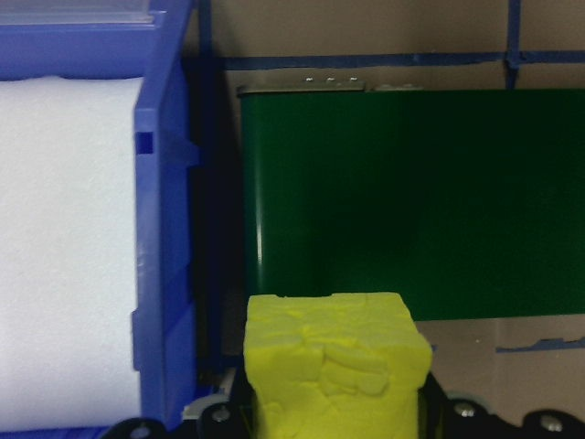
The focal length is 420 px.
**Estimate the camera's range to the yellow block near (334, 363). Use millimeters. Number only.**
129

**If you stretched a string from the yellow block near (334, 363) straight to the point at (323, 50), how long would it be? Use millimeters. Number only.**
262

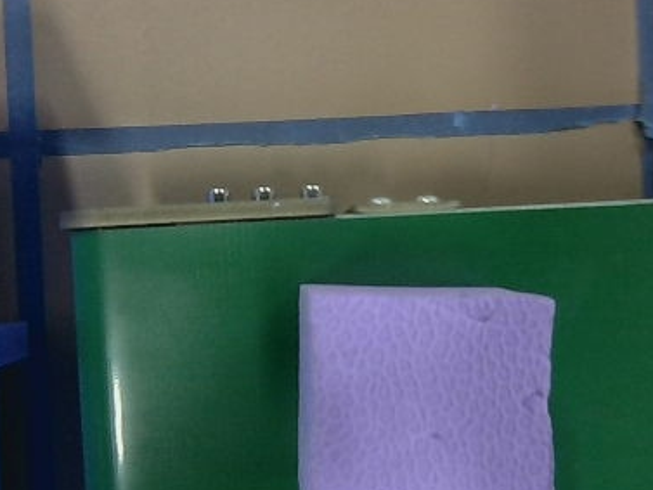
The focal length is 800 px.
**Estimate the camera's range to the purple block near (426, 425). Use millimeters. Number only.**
214

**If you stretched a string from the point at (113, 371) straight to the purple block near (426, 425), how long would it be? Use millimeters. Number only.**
91

